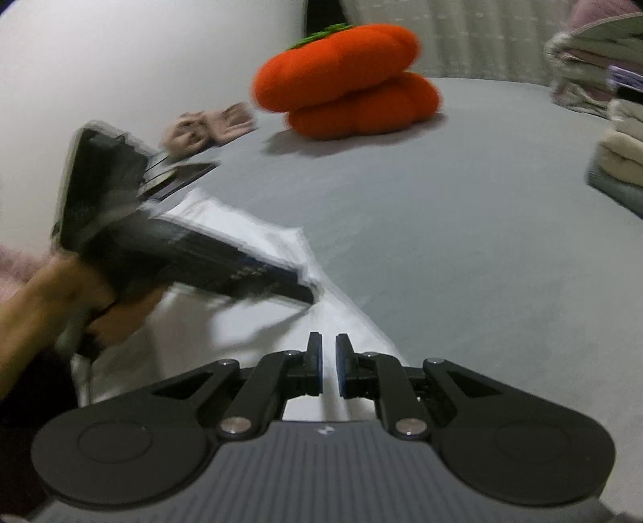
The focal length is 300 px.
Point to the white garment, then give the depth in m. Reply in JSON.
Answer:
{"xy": [257, 229], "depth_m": 0.337}

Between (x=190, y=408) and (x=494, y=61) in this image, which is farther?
(x=494, y=61)

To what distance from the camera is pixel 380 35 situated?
419 mm

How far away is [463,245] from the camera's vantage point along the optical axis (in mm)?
246

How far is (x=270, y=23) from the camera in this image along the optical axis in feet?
5.958

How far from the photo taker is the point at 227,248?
0.598 ft

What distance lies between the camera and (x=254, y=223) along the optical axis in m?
0.361

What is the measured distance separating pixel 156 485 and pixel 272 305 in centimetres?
20.8

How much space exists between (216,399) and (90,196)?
0.532 ft

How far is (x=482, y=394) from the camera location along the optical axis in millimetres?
68

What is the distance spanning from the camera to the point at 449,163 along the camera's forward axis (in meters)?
0.384

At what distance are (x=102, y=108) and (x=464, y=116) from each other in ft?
5.987

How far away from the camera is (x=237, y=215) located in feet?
1.285

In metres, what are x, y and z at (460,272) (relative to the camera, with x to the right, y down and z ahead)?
(0.107, 0.003, 0.222)

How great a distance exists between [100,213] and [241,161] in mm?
504

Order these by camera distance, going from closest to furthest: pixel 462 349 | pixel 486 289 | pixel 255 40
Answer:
pixel 462 349, pixel 486 289, pixel 255 40

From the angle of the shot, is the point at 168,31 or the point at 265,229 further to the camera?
the point at 168,31

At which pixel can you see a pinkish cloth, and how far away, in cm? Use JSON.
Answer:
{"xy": [209, 129], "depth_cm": 83.6}

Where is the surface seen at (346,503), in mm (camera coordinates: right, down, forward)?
(3, 35, 35)
